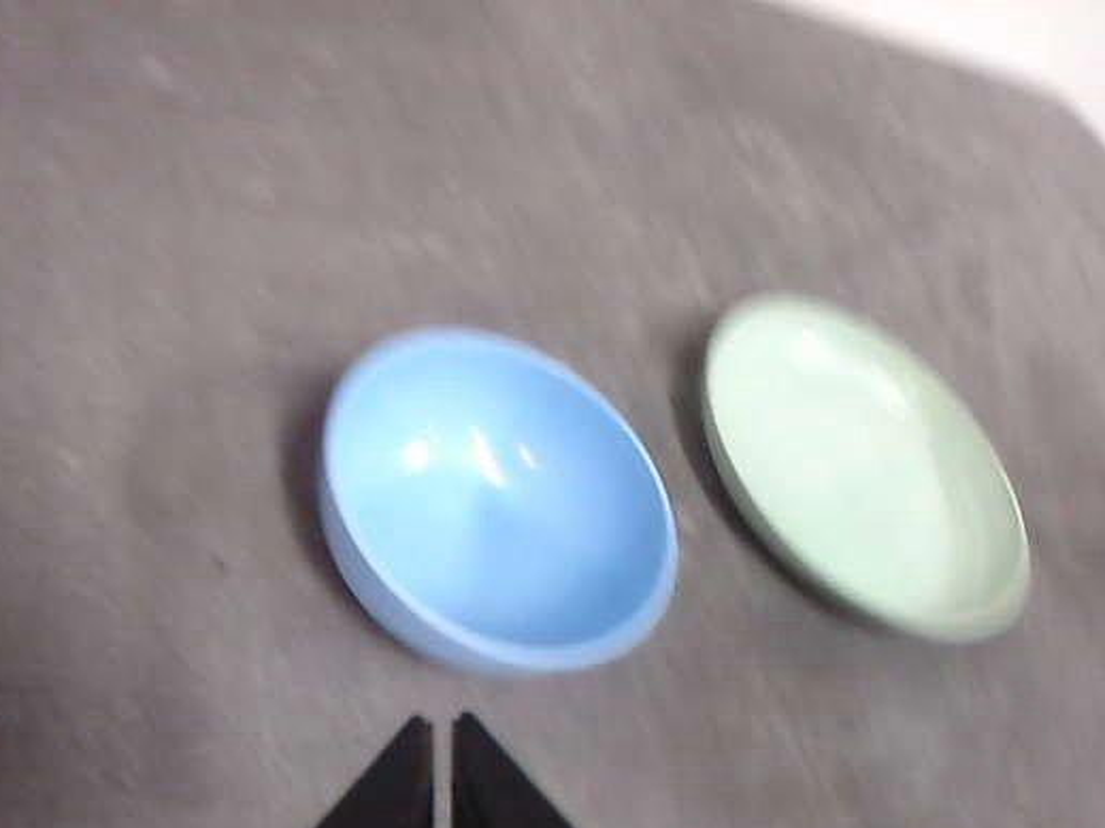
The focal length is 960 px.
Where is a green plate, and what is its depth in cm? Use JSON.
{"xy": [863, 462], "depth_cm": 52.1}
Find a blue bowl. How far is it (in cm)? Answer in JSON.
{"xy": [497, 499], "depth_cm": 39.0}
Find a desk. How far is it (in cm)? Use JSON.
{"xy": [24, 426], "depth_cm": 33.2}
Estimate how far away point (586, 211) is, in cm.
53.8
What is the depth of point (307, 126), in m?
0.474
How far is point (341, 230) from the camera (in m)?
0.447
